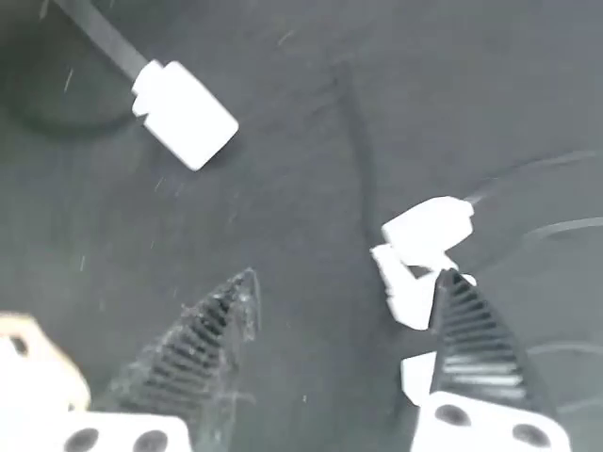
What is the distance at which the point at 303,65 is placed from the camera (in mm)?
254

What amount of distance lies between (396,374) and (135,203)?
8.92 inches

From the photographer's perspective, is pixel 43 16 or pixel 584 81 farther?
pixel 584 81

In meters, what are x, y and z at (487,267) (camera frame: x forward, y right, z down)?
(0.325, 0.145, 0.037)

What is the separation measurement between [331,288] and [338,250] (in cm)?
2.7

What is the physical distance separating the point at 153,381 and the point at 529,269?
331mm

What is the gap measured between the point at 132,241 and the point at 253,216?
0.072 m

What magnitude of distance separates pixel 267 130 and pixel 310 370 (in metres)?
0.170

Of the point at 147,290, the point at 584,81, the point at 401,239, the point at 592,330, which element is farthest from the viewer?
the point at 592,330

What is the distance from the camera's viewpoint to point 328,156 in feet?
0.889

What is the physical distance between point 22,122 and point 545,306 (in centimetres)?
38.9

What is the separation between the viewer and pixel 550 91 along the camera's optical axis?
30.8 centimetres

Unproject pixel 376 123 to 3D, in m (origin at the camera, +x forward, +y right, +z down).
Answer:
(0.275, 0.052, -0.062)

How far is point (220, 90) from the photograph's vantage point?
244mm

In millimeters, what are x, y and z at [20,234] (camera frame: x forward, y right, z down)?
(231, -148, 8)

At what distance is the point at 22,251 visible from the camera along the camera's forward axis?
0.767 ft

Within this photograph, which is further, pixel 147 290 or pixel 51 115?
pixel 147 290

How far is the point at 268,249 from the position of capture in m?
0.274

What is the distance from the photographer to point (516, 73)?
0.973ft

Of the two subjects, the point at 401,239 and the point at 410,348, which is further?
the point at 410,348

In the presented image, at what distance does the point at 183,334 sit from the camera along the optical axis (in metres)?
0.095

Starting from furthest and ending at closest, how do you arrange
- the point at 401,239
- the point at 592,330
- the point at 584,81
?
the point at 592,330, the point at 584,81, the point at 401,239

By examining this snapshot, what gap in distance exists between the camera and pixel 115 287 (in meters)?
0.252
